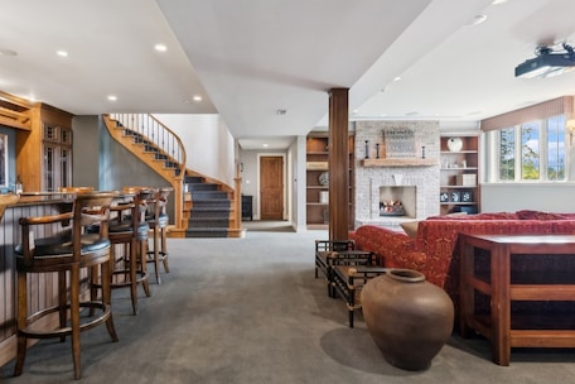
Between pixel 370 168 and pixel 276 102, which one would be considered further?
pixel 370 168

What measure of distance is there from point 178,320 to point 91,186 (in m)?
5.38

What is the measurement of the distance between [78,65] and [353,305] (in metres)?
4.26

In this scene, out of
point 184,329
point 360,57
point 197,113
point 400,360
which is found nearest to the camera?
point 400,360

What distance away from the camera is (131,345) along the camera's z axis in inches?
82.6

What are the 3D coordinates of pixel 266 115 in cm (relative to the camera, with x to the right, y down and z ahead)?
(-38, -132, 544)

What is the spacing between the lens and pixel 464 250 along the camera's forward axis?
96.4 inches

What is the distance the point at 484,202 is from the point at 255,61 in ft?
24.0

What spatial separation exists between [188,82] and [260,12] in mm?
2766

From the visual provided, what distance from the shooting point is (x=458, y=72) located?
189 inches

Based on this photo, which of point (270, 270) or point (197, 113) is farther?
point (197, 113)

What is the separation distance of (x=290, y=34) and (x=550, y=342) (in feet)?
9.05

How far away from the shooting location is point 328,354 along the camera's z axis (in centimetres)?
209

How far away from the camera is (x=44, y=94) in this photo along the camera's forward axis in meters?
5.04

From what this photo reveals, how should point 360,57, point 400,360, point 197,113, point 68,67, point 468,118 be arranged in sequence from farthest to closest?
1. point 468,118
2. point 197,113
3. point 68,67
4. point 360,57
5. point 400,360

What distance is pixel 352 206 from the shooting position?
8189 mm

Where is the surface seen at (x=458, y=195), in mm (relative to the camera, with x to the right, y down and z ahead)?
(4272, 75, 8442)

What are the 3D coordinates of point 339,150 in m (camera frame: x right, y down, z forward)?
(0.61, -0.50, 3.89)

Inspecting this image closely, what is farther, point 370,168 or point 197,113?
point 370,168

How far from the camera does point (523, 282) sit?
2.55 m

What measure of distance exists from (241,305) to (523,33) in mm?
4032

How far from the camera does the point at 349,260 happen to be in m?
3.19

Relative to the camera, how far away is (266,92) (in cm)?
410
